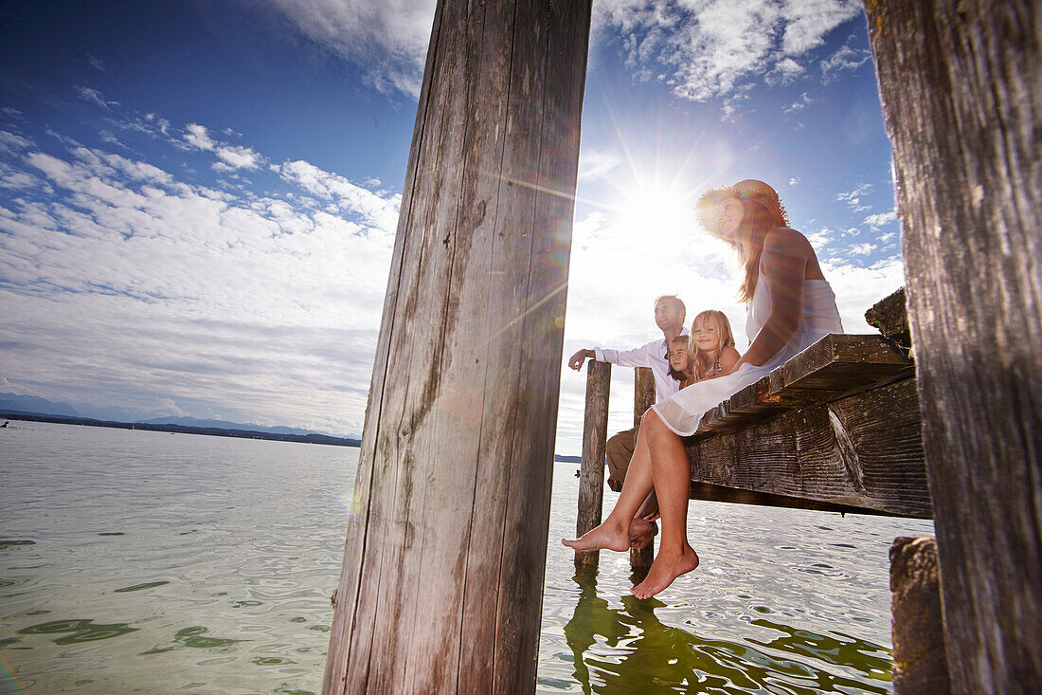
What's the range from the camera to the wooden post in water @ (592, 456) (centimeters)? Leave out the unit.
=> 347.9
